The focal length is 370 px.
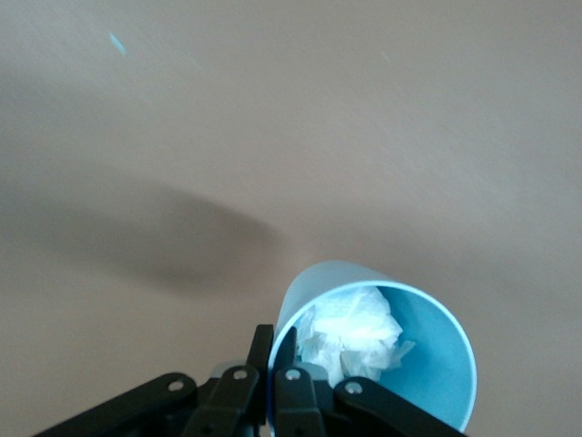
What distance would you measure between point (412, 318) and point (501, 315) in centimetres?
19.5

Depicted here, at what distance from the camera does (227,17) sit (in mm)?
240

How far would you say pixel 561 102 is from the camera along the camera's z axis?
0.918 ft

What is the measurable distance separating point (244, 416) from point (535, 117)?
30.3 centimetres

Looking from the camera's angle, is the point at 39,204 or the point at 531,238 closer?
the point at 39,204

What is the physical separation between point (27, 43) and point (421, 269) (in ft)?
1.038

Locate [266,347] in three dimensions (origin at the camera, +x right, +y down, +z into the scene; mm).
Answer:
(-9, 50, 142)

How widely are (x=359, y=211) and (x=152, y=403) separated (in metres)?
0.208

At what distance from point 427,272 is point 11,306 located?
31.5cm

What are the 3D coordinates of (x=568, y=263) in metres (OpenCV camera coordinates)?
(0.243, 0.039, 0.313)

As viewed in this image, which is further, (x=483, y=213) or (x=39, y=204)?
(x=483, y=213)

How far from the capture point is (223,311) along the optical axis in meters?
0.286

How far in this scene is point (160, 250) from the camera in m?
0.269

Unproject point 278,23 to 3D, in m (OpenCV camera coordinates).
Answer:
(-0.008, -0.130, 0.244)

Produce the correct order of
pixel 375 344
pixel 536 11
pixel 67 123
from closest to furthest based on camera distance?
pixel 375 344
pixel 67 123
pixel 536 11

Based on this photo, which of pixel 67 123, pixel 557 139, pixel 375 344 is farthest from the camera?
pixel 557 139

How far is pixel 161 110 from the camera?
0.813ft

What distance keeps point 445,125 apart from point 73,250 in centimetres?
28.6

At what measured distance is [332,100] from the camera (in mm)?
260

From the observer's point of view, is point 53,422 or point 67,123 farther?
point 53,422

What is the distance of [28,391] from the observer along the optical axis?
280 mm

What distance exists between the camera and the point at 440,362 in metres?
0.154

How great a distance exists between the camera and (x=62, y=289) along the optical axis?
0.266 meters
